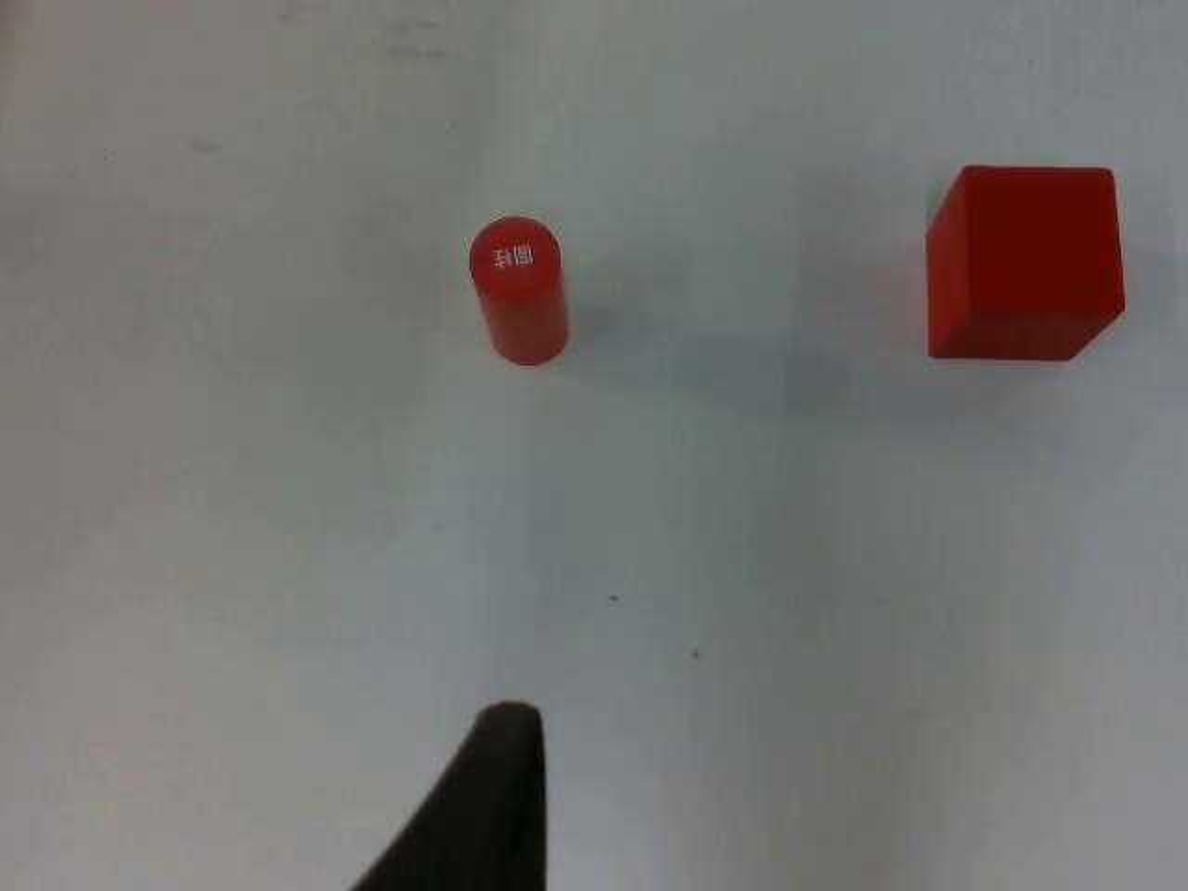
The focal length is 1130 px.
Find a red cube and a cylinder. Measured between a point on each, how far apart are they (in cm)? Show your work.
Red cube: at (1027, 260), depth ≈ 36.3 cm
Cylinder: at (522, 292), depth ≈ 35.4 cm
Gap in the image plane ≈ 16.1 cm
Depth gap = 36.3 − 35.4 = 0.9 cm
Straight-line distance = √(gap in the image plane² + depth gap²) = √(16.1² + 0.9²) = 16.1 cm
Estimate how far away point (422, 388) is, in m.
0.412
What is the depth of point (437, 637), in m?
0.388
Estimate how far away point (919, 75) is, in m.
0.440
